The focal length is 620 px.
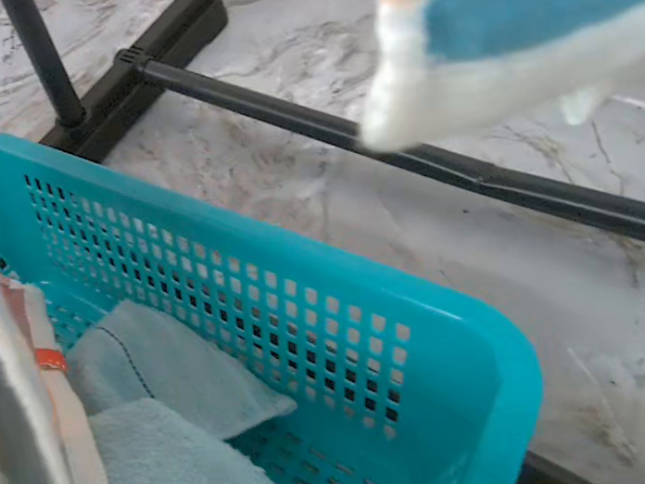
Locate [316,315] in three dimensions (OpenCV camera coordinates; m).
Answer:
(-0.006, 0.033, 0.307)

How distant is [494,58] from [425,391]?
218 mm

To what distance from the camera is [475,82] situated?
103mm

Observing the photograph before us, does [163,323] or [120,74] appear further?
[120,74]

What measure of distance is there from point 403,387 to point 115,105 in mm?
329

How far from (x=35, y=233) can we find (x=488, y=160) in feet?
1.009

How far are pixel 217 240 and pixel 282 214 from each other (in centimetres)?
14.1

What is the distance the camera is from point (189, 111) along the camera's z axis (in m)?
0.524

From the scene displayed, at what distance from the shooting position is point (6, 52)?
621 mm

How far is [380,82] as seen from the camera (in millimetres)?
98

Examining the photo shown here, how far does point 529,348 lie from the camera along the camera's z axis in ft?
0.857

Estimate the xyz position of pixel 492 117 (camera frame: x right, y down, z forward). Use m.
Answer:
(0.024, -0.018, 0.110)

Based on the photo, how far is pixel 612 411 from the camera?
14.06 inches

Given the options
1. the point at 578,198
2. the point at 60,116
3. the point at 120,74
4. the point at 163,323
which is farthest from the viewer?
the point at 120,74

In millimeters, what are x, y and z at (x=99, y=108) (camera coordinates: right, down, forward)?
(-183, -104, 486)

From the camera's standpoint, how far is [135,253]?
1.149 feet

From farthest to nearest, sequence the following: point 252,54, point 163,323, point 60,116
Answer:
point 252,54
point 60,116
point 163,323

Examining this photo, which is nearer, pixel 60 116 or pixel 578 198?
pixel 578 198

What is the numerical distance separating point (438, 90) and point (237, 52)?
49.7 cm

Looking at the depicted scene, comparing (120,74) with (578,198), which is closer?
(578,198)

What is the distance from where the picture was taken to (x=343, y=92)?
1.703 ft

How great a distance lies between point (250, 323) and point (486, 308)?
4.65 inches

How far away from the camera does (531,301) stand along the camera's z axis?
39.6 centimetres
